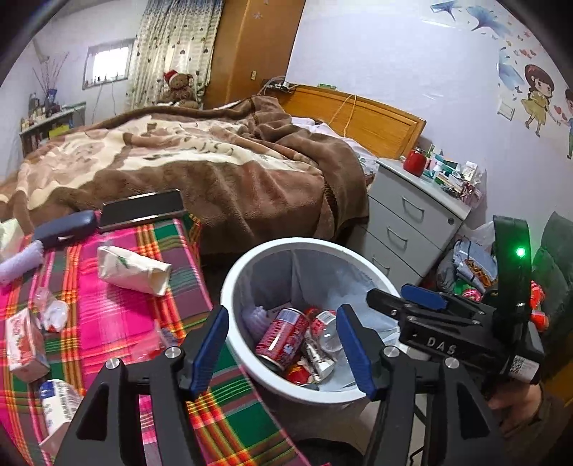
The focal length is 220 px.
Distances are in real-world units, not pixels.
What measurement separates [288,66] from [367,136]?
1247 mm

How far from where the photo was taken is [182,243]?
0.934 feet

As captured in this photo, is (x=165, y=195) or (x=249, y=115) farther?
(x=249, y=115)

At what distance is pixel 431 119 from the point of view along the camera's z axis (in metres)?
0.821

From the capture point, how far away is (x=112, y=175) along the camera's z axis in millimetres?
409

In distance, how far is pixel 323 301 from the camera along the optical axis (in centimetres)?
37.5

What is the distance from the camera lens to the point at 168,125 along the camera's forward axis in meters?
1.001

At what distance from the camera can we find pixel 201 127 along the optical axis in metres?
0.989

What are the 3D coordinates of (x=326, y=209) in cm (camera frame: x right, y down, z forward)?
(14.3, -14.3, 72.8)

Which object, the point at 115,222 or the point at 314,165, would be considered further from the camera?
the point at 314,165

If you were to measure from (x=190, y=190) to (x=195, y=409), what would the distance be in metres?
0.513

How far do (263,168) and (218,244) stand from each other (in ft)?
0.882

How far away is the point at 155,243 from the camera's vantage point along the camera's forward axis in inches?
10.68

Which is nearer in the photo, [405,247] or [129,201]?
[129,201]

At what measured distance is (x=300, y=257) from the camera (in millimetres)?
343

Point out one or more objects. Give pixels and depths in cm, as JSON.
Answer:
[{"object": "plaid-covered table", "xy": [118, 315], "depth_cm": 18.1}]

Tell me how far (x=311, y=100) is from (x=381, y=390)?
1731 mm

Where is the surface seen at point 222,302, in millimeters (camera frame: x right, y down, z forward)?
(-65, 53, 224)
